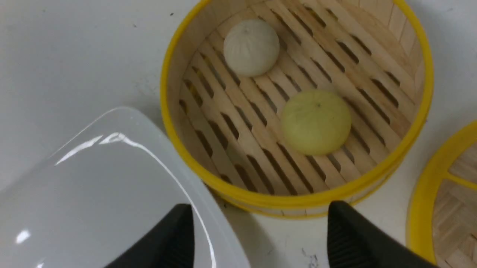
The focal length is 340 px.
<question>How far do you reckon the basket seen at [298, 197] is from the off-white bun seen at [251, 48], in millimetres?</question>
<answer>142 mm</answer>
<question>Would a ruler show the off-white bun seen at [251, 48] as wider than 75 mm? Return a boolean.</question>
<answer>false</answer>
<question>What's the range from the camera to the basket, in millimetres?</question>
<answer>236 mm</answer>
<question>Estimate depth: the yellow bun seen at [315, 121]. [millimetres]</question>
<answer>263 mm</answer>
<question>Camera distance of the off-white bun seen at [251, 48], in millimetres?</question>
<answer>301 mm</answer>
